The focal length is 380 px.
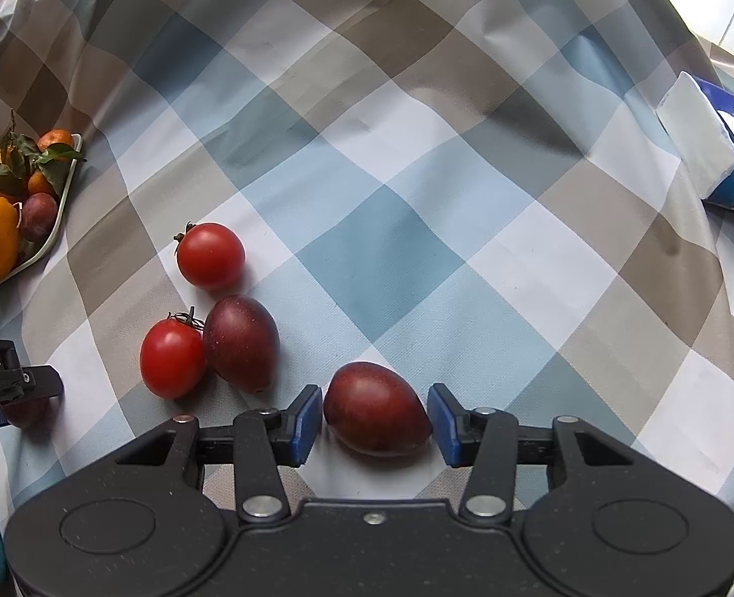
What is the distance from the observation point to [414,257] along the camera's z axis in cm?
19.0

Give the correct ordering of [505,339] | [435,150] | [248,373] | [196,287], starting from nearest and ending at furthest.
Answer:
[248,373] < [505,339] < [196,287] < [435,150]

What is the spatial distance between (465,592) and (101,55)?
39.9cm

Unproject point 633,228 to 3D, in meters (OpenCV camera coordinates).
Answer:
(0.163, -0.044, 0.188)

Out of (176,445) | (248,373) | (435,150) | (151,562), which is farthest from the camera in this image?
(435,150)

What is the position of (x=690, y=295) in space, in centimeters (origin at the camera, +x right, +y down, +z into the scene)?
(19.0, -0.3, 16.2)

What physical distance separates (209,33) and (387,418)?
306mm

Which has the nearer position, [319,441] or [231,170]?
[319,441]

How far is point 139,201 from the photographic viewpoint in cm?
22.1

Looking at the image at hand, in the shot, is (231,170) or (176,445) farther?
(231,170)

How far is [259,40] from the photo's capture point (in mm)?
234

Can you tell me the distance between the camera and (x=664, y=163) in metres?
0.194

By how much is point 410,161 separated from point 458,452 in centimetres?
16.9

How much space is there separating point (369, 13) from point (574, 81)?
0.517 ft

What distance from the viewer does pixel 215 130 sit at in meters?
0.237

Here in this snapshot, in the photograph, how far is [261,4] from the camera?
0.222 m

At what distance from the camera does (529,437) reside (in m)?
0.085

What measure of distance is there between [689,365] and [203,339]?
246mm

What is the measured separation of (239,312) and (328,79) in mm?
174

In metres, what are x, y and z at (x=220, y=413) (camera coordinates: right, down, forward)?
(-0.069, 0.054, 0.164)

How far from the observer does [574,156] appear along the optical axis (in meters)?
0.213

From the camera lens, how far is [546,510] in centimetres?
5.1

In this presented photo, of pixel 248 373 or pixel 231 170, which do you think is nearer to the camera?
pixel 248 373
